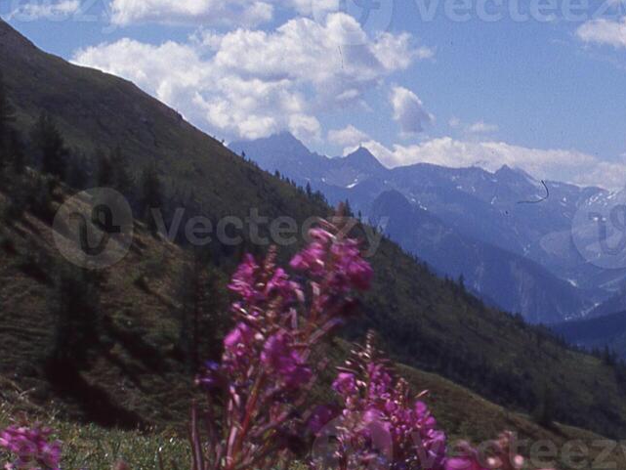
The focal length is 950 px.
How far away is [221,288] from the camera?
51949 mm

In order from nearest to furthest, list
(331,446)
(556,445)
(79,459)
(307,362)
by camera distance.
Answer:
(307,362) < (331,446) < (79,459) < (556,445)

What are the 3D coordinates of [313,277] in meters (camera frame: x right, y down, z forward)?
(0.00, 0.12, 2.53)

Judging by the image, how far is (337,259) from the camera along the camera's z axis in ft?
8.20

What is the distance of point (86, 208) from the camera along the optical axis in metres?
66.4

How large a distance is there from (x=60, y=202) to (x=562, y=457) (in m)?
37.1

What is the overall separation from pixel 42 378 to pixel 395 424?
44318 mm

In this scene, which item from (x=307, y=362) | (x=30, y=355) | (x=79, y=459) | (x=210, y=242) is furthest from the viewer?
(x=210, y=242)

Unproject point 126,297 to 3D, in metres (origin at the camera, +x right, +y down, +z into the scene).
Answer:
(-11.16, 3.79, 57.78)

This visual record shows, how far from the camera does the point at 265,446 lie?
2429 mm

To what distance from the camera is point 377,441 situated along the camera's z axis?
283 centimetres

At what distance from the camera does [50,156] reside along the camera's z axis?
75.2m

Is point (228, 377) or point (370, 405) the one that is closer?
point (228, 377)

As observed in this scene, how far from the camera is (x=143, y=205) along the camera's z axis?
250 feet

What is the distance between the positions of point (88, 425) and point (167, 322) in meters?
36.0

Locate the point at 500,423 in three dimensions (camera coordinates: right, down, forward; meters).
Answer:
(13.02, 13.09, 64.62)

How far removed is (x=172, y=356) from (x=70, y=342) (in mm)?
6942

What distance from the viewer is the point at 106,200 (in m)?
70.8

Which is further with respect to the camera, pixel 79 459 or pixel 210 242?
pixel 210 242

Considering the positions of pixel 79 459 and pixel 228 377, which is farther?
pixel 79 459

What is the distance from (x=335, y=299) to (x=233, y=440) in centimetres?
44

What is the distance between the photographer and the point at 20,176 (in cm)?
6361

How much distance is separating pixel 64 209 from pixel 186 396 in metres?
21.0
